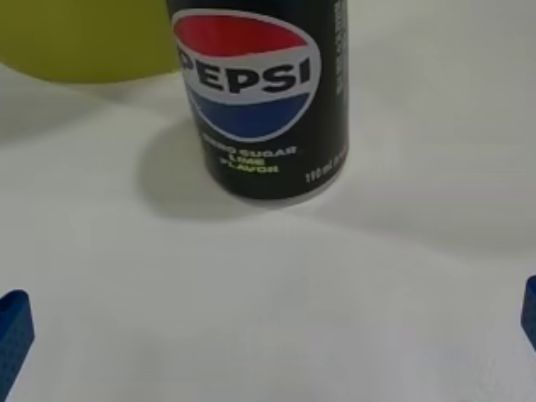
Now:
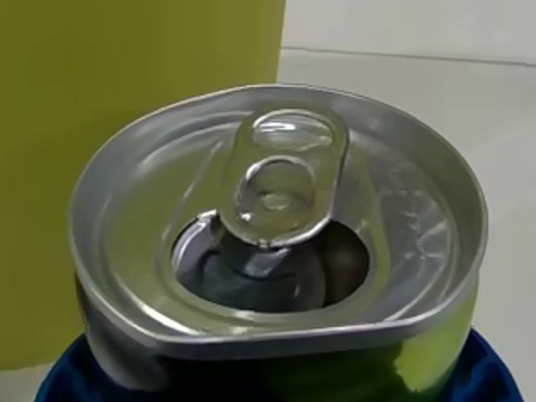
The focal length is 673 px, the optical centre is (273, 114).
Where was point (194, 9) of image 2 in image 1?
out of view
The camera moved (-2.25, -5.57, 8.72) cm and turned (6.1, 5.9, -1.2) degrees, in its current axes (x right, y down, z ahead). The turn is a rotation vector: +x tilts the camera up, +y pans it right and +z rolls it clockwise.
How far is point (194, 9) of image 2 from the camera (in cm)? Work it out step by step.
In image 1: out of view, so can't triangulate
Estimated depth: about 13.5 cm
